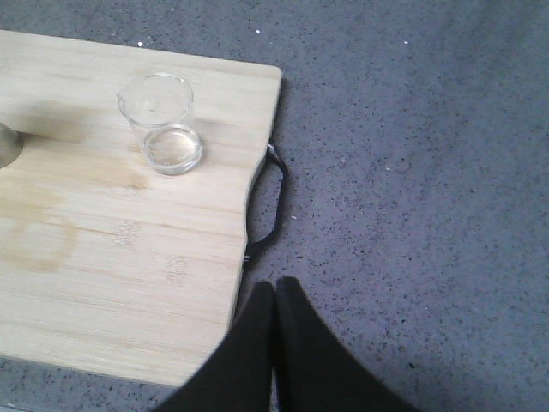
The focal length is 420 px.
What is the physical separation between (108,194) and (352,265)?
0.615ft

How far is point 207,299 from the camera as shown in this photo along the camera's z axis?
0.898 feet

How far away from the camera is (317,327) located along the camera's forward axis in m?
0.087

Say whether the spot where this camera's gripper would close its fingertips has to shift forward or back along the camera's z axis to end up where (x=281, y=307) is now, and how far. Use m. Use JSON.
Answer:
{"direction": "back", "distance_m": 0.021}

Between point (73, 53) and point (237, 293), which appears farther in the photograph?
point (73, 53)

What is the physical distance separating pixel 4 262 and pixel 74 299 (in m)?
0.058

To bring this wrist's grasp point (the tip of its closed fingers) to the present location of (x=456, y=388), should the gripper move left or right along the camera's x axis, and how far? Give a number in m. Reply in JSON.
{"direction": "right", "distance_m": 0.113}

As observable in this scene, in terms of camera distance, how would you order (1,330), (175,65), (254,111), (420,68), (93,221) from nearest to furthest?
1. (1,330)
2. (93,221)
3. (254,111)
4. (175,65)
5. (420,68)

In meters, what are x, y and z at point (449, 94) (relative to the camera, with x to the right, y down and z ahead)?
(0.162, -0.097, 0.401)

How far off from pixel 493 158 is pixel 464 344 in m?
0.165

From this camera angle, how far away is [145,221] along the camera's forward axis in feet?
0.990

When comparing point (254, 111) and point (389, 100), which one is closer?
point (254, 111)

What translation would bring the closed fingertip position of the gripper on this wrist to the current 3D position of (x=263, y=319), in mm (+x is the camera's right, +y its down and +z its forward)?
(-4, -5, -27)

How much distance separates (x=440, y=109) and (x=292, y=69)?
144 millimetres

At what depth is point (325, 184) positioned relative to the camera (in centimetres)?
34.5

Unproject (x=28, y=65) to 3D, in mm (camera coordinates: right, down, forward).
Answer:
(-223, -118, 380)

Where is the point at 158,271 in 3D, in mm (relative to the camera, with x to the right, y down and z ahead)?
(-80, 50, 283)

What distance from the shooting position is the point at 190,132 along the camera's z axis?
30.5 centimetres

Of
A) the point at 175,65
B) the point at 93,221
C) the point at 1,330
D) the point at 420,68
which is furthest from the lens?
the point at 420,68

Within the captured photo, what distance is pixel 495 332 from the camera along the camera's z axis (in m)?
0.287

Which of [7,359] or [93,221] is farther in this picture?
[93,221]

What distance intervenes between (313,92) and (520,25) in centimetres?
25.0

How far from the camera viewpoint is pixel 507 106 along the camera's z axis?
1.292 feet

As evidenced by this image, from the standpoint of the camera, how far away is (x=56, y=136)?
0.340 meters

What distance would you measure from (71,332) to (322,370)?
23.8cm

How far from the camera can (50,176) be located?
0.319 meters

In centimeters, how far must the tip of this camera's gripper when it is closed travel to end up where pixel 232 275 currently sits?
16.9
